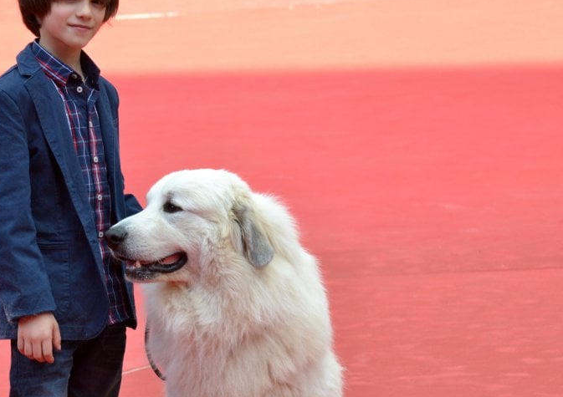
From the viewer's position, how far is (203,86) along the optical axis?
2573 centimetres

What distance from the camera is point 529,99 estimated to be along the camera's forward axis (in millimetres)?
22678

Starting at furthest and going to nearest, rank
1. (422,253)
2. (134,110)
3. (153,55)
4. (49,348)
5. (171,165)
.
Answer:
(153,55), (134,110), (171,165), (422,253), (49,348)

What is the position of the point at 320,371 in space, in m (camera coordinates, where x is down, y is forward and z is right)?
(0.58, 7.49, 0.13)

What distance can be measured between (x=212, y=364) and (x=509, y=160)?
40.2 feet

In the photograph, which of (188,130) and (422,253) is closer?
(422,253)

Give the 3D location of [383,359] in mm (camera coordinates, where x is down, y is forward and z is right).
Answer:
(853, 11846, 539)

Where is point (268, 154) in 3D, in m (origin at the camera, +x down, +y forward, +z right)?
(-0.40, 20.47, -0.12)

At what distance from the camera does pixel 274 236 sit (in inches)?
286

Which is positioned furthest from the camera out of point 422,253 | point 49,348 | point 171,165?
point 171,165

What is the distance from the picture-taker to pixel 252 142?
21207mm

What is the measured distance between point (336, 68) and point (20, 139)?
777 inches

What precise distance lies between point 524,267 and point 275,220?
7.35 metres

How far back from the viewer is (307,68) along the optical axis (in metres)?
26.5

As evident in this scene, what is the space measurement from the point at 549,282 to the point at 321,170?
5899 millimetres

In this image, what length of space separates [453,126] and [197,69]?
6.35 meters

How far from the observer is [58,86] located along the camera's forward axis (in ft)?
23.1

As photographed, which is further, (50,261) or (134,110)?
(134,110)

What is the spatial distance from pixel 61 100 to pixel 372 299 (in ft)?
22.9

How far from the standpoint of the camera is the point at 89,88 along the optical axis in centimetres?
727

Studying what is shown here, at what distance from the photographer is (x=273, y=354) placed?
726cm

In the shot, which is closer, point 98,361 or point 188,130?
point 98,361

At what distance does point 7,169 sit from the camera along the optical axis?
21.6ft
